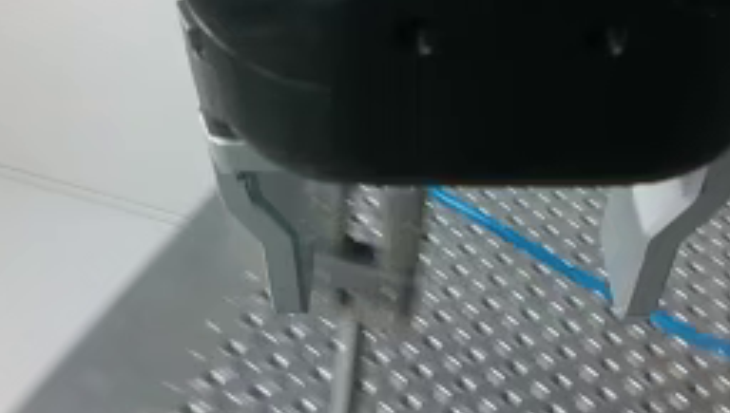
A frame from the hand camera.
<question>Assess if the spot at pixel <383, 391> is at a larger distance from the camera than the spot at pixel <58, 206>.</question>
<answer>Nope</answer>
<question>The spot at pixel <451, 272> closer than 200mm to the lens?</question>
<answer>Nope</answer>
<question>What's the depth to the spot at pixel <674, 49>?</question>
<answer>Somewhere near 81mm.</answer>
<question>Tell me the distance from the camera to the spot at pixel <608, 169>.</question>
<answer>That's 93mm.</answer>
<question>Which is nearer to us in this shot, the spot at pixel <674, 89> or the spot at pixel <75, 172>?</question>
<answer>The spot at pixel <674, 89> is nearer the lens.</answer>
